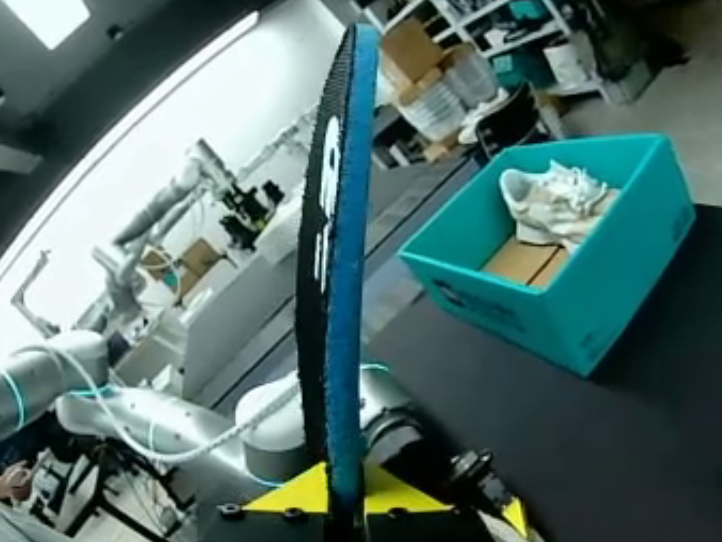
The z-distance from the camera to the point at (x=294, y=226) is 2.04m.
The point at (x=716, y=193) and the point at (x=294, y=226) are 1.93m apart.
Along the camera's viewing axis, the point at (x=412, y=1) is 3.98m out.
The point at (x=123, y=181) is more remote from the camera than the point at (x=5, y=159) by 1.07m.
The distance from the point at (x=286, y=123) to the point at (x=412, y=1) is 1.86m.
